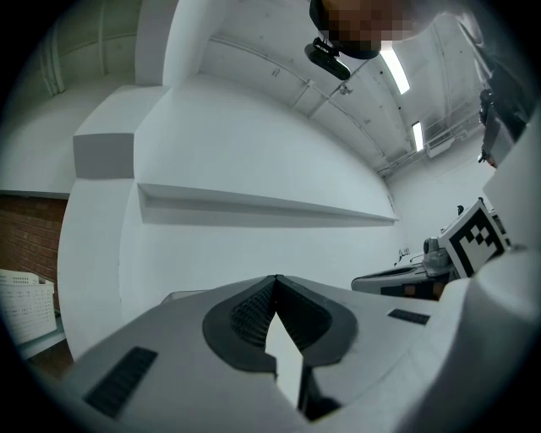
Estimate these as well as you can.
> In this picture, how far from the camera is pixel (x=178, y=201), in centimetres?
The depth is 63.5 cm.
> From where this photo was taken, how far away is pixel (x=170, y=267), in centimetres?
It's roughly 51.4 cm from the lens.
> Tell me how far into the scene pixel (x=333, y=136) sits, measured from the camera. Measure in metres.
That's 1.943 m.
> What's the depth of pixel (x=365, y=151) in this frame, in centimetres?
Depth: 238.7 cm.
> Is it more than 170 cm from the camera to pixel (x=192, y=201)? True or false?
False
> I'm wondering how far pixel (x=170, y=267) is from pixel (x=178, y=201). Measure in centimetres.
That's roughly 36.2 cm.
